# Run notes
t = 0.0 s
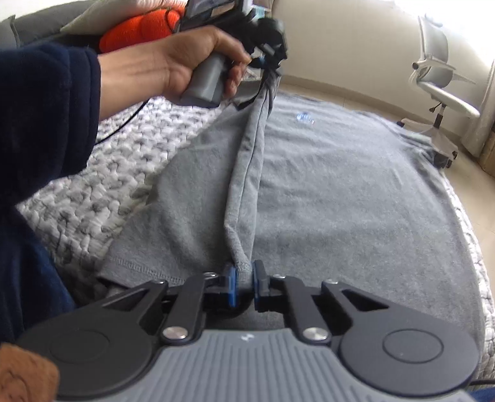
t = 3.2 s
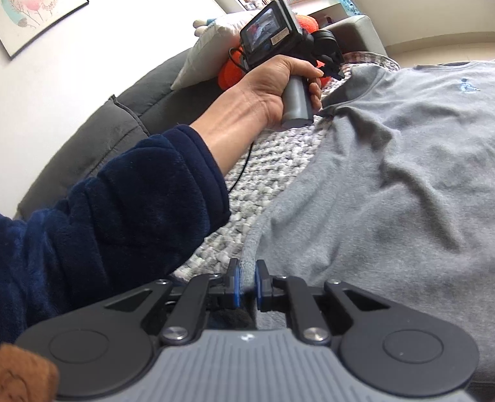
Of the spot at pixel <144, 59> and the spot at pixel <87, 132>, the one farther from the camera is the spot at pixel <144, 59>.
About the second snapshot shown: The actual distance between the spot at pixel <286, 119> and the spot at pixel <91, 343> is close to 0.24 metres.
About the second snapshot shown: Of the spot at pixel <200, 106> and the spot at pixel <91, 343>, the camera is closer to the spot at pixel <91, 343>.
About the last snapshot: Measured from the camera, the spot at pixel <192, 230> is 0.18 metres away.
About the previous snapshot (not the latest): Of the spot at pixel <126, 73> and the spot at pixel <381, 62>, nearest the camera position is the spot at pixel <126, 73>.
